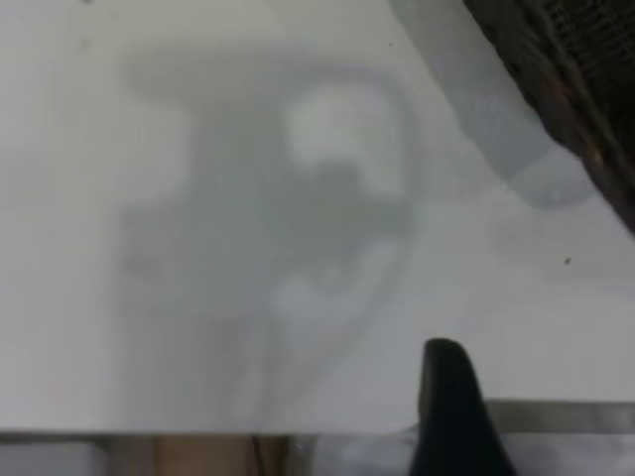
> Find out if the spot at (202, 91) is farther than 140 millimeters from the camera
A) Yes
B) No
A)
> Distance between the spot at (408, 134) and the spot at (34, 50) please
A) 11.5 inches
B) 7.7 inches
B)
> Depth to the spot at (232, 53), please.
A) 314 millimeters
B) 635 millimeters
A)
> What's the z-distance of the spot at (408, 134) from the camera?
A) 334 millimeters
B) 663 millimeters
A)
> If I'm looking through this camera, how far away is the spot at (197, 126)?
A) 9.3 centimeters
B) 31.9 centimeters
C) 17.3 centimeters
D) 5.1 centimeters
B)
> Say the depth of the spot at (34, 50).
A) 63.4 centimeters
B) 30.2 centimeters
B)
